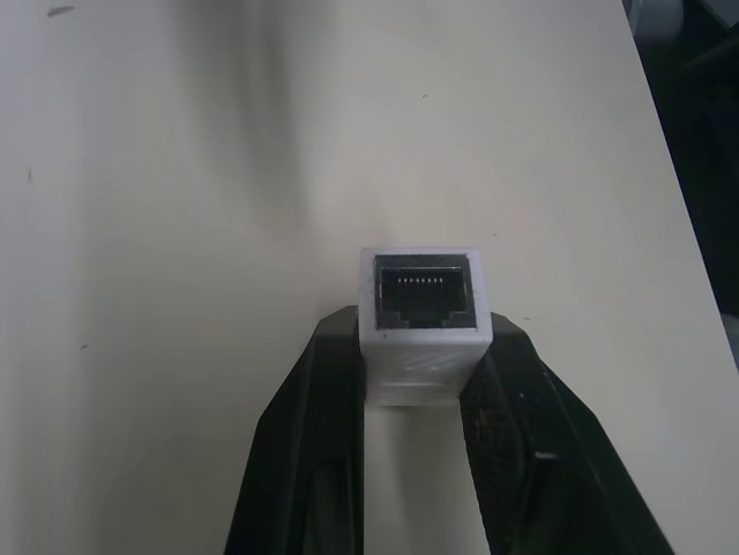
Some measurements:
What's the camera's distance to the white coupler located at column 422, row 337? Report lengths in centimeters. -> Seen from the camera, the white coupler located at column 422, row 337 lies at a depth of 7.2cm.
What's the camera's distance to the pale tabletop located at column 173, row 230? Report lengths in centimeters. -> Seen from the camera, the pale tabletop located at column 173, row 230 lies at a depth of 10.5cm.
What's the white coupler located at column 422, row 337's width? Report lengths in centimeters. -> The white coupler located at column 422, row 337 measures 2.1cm across.
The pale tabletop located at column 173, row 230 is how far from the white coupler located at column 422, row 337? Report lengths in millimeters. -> In the real scene, the white coupler located at column 422, row 337 and the pale tabletop located at column 173, row 230 are separated by 67mm, point to point.
